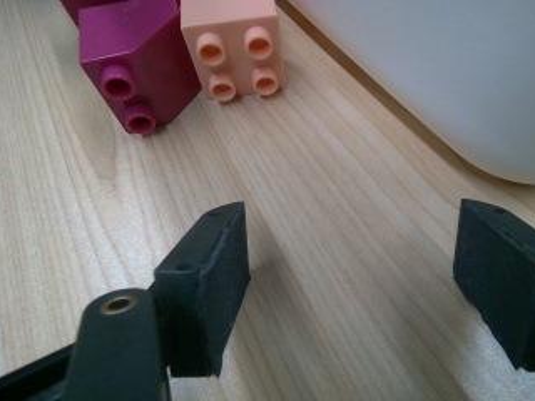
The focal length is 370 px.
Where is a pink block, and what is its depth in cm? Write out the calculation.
Pixel: (229, 27)
Opposite edges: (189, 52), (280, 41)
Size in pixels = √((280 − 189)² + (52 − 41)²) = 92 px
True size ≈ 3.1 cm
Depth = focal length × true size / size in pixels = 370 × 3.1 / 92 = 12.5 cm
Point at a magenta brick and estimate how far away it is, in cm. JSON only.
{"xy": [136, 62], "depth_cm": 11.3}
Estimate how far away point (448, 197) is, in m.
0.12
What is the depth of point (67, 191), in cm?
12.2
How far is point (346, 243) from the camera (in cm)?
11.2
